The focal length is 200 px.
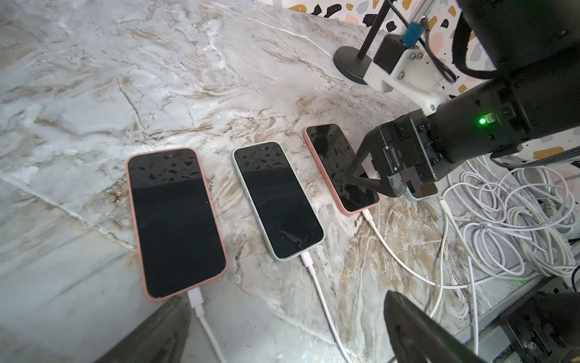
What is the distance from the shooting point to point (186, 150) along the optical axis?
0.242 m

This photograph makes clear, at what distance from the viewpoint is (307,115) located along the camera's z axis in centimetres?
35.2

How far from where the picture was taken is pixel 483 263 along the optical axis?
0.322 meters

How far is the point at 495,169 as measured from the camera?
1.518ft

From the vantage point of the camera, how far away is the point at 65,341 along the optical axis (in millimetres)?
155

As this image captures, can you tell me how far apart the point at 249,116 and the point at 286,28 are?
284mm

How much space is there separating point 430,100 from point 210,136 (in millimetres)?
256

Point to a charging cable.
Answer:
(196,301)

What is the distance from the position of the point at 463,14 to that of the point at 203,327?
0.311 metres

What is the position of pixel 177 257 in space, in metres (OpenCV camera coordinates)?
(-0.103, 0.061, 0.191)

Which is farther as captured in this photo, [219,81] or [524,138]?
[219,81]

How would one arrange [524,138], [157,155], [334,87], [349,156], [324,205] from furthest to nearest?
[334,87] → [349,156] → [324,205] → [157,155] → [524,138]

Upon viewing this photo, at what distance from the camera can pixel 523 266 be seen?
0.318 m

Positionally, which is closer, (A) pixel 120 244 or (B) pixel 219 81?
(A) pixel 120 244

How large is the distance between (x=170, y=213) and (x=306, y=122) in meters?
0.242

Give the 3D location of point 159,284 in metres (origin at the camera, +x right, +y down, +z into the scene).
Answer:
(-0.112, 0.078, 0.178)

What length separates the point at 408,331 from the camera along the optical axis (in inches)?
2.98

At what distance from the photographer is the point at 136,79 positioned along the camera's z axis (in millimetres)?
277
